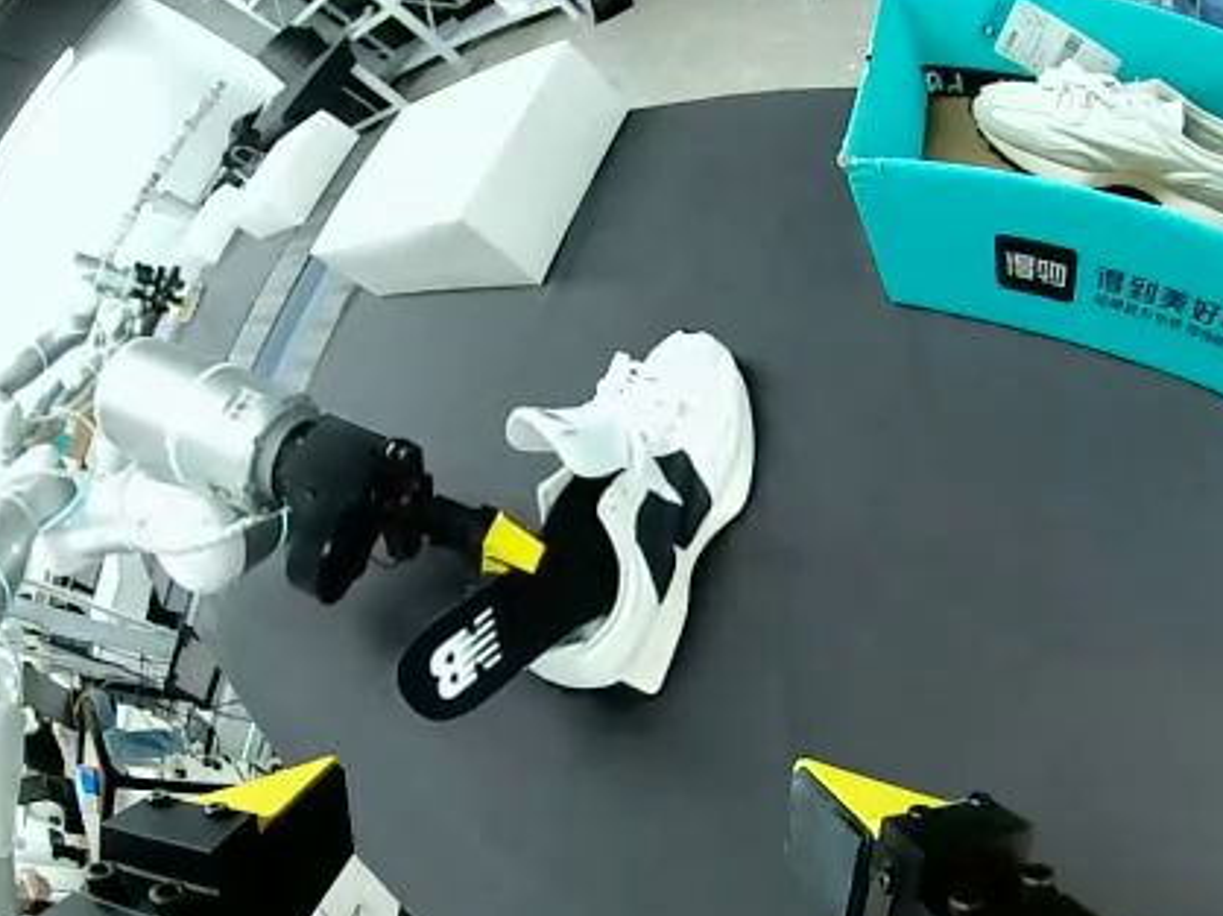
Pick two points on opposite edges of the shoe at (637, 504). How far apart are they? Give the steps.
Actual size ≈ 25.5 cm
Opposite edges: (622, 355), (656, 693)
Size in pixels = sqrt((656 - 622)^2 + (693 - 355)^2) = 340 px
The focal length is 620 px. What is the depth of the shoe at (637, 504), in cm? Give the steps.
Distance from the camera = focal length * actual size / size in pixels = 620 * 25.5 / 340 = 46.5 cm
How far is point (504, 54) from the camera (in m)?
2.787
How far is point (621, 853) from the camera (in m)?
0.433
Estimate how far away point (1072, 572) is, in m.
0.297
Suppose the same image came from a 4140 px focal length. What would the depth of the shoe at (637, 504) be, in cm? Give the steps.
Distance from the camera = focal length * actual size / size in pixels = 4140 * 25.5 / 340 = 310.5 cm
